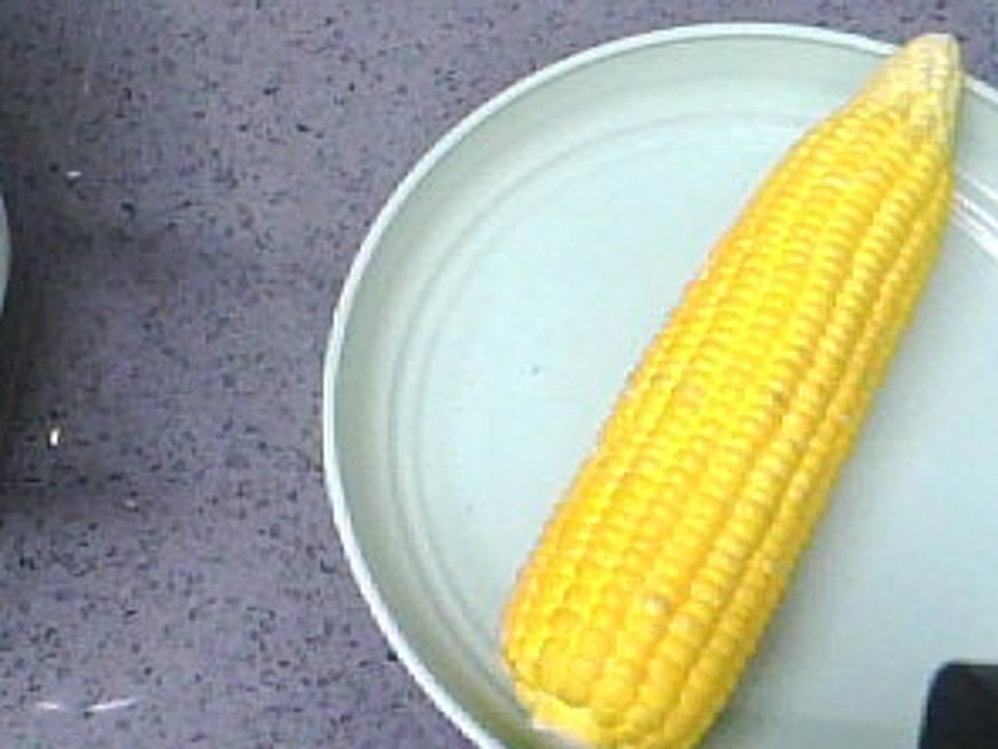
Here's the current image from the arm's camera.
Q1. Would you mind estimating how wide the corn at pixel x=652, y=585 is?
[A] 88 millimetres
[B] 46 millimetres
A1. B

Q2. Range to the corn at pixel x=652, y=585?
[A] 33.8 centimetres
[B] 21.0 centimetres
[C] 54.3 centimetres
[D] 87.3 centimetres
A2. A

